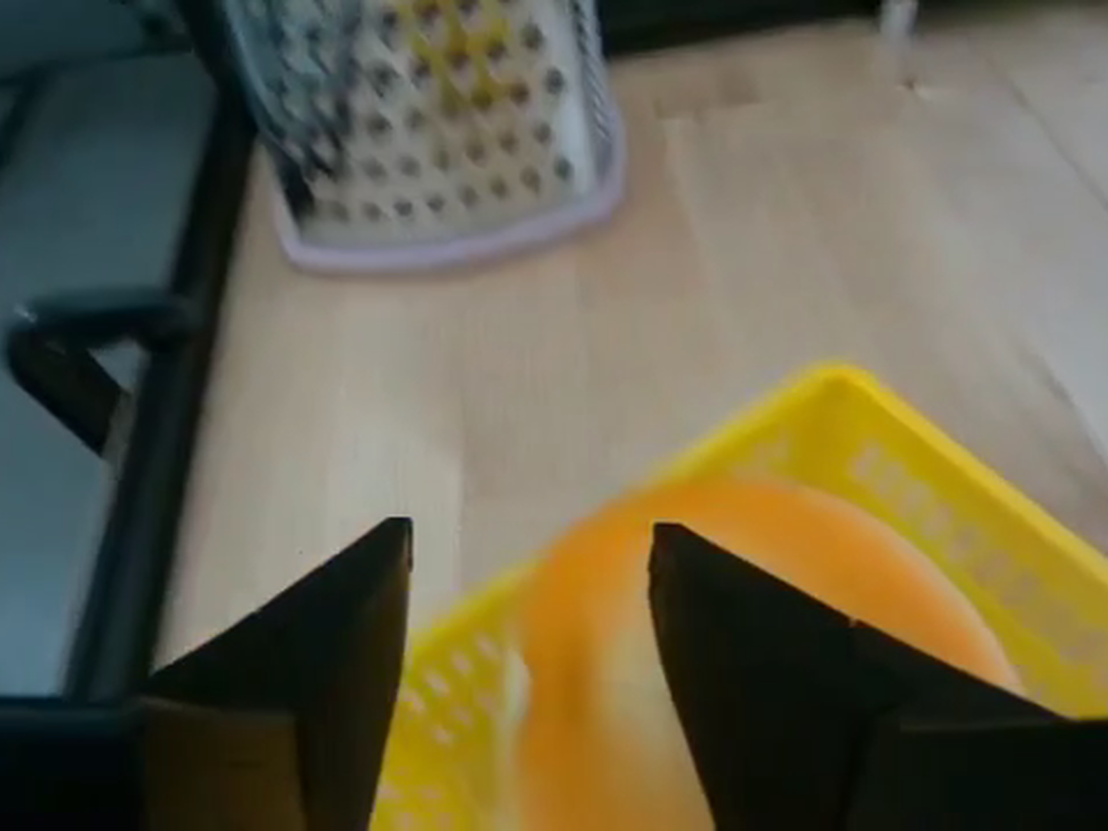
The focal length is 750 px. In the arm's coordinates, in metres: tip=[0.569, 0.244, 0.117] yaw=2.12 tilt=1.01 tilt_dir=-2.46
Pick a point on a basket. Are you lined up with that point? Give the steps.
Basket: pixel (1092, 638)
Going straight down, the gripper lands at: (543, 608)
Gap right in the image ≈ 0.108 m
Gap up in the image ≈ 0.006 m, after correcting for the viewing angle (in raw pixels, the point is below the landing spot)
Image right, in the arm's axes = (cos(yaw), sin(yaw)) = (cos(2.12), sin(2.12)) = (-0.522, 0.853)
Image up, in the arm's axes = (-sin(yaw), cos(yaw)) = (-0.853, -0.522)
Move = gap right * image right + gap up * image up = 0.108 * (-0.522, 0.853) + 0.006 * (-0.853, -0.522) = (-0.061, 0.089) m
Target = tip + move = (0.569, 0.244) + (-0.061, 0.089) = (0.508, 0.333) m
Length of the move = sqrt((-0.061)^2 + 0.089^2) = 0.108 m
Lined up (within 0.02 m)? 0.108 >= 0.02, so no
